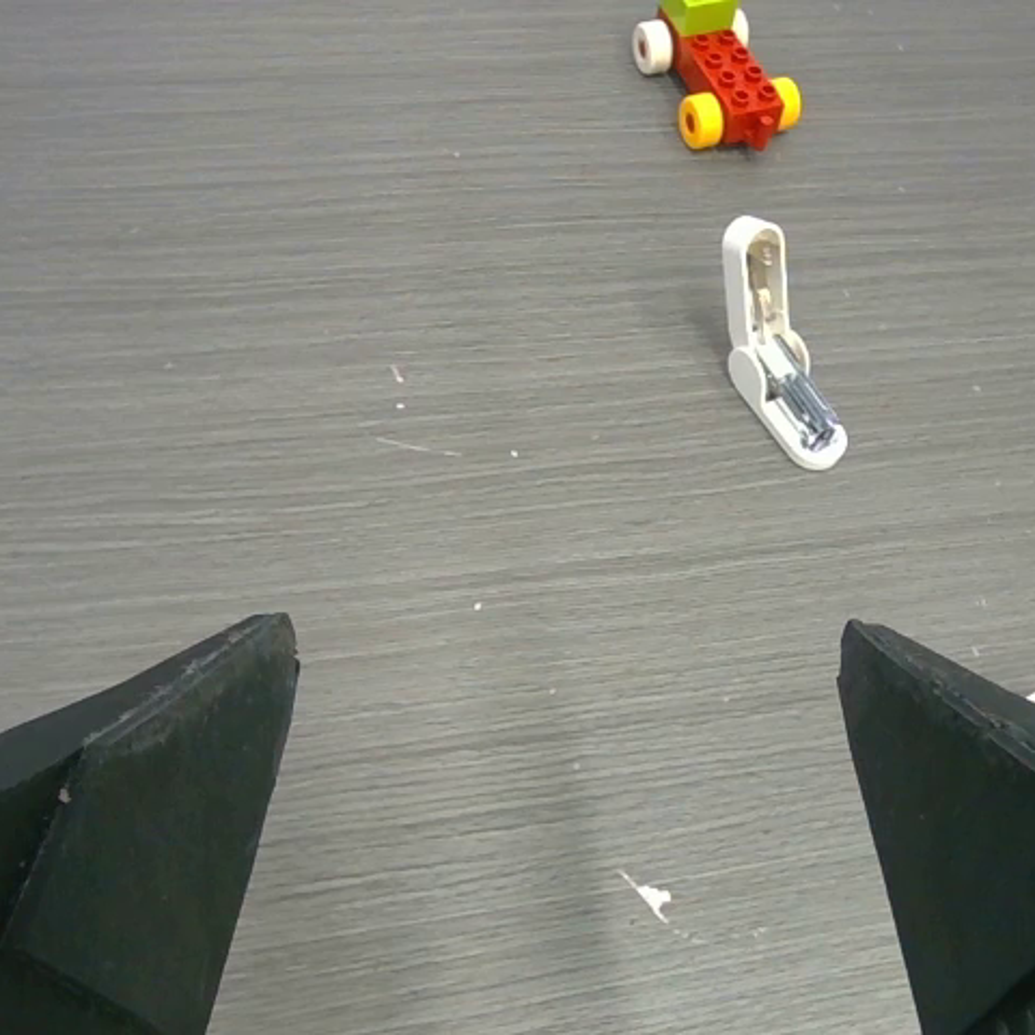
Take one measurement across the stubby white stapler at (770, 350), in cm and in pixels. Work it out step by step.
True size ≈ 11.0 cm
Edges: (731, 222), (807, 467)
Size in pixels = √((807 − 731)² + (467 − 222)²) = 257 px
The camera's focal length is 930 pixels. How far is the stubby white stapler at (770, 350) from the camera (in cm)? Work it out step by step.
Depth = focal length × true size / size in pixels = 930 × 11.0 / 257 = 39.8 cm
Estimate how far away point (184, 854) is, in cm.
10.6
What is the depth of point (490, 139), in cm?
49.3
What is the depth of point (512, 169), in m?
0.484
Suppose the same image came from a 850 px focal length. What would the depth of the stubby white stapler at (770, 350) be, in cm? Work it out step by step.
Depth = focal length × true size / size in pixels = 850 × 11.0 / 257 = 36.4 cm
